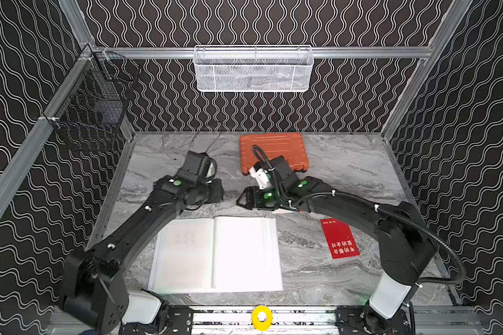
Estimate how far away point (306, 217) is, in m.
0.970
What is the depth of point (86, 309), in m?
0.430
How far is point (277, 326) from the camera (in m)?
0.761
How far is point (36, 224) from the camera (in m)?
0.707
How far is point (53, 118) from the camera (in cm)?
71.8
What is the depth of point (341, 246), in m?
0.905
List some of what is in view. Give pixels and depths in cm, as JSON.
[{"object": "yellow tape roll", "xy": [261, 325], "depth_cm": 74.7}, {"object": "black wire mesh basket", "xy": [99, 96], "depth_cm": 105.1}]
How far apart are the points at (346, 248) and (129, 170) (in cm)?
87.9
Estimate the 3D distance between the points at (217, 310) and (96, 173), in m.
0.661
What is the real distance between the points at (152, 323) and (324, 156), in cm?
85.4
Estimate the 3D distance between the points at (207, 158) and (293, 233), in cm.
45.4
